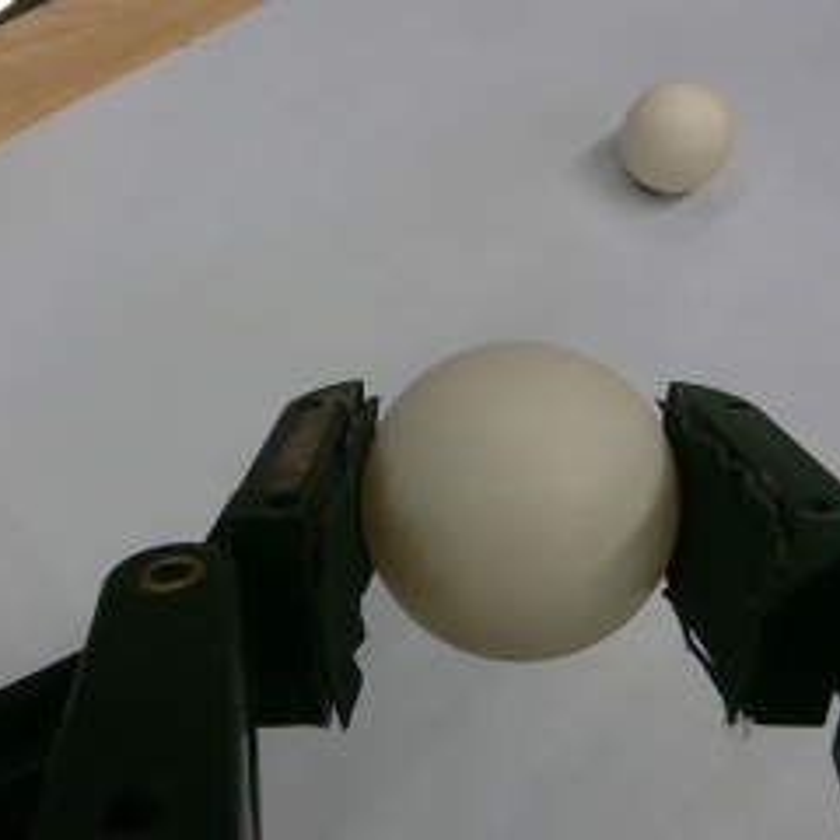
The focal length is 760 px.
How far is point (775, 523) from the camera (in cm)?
7.3
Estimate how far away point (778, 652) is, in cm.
7.4
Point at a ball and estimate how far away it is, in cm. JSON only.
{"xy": [519, 474], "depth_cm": 8.0}
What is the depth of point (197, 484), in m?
0.24
